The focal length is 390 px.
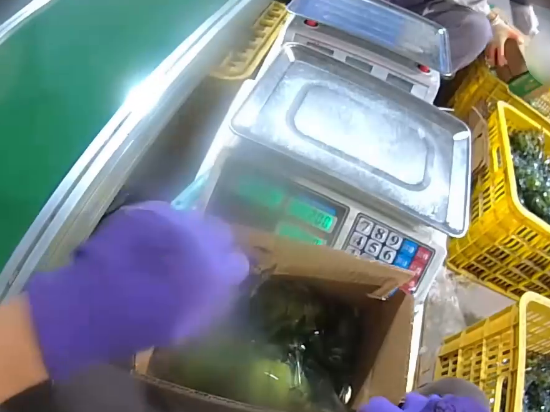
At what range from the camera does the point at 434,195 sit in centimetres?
48.1

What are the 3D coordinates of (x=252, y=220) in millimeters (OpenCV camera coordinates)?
(-28, 18, 482)

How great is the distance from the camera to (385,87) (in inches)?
22.88

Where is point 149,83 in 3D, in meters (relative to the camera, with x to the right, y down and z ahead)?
(-0.195, -0.198, 0.569)

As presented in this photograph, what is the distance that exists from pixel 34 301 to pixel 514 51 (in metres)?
1.326

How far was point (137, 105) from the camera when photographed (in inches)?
21.13

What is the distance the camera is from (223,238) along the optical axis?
9.28 inches

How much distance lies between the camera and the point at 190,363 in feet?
0.955

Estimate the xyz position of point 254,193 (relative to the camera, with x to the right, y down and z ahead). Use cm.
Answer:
(-2.5, -1.6, 47.5)

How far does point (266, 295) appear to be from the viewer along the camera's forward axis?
13.93 inches

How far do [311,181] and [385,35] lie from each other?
1.456 feet

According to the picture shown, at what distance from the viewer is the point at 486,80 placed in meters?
1.012

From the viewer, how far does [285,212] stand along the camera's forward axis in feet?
1.557

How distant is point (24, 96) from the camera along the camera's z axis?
2.273 ft

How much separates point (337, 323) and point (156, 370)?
7.22 inches
